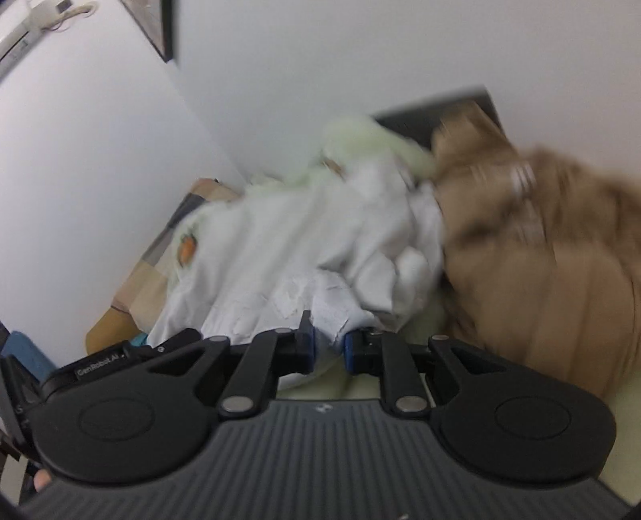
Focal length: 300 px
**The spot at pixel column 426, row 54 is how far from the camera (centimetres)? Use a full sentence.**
The range from the camera to the spot at pixel column 426, row 54 is 24.6cm.

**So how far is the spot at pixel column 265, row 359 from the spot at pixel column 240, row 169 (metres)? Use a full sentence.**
The segment joining the spot at pixel column 265, row 359 and the spot at pixel column 240, row 169 has a length of 1.265m.

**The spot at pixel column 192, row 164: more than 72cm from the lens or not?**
yep

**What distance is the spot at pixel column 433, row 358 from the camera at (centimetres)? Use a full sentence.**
In camera coordinates, the spot at pixel column 433, row 358 has a depth of 8.1cm.

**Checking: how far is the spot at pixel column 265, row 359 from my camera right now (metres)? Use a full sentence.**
The camera is separated from the spot at pixel column 265, row 359 by 0.077m.

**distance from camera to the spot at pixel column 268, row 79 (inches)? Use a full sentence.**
Looking through the camera, the spot at pixel column 268, row 79 is about 19.9in away.

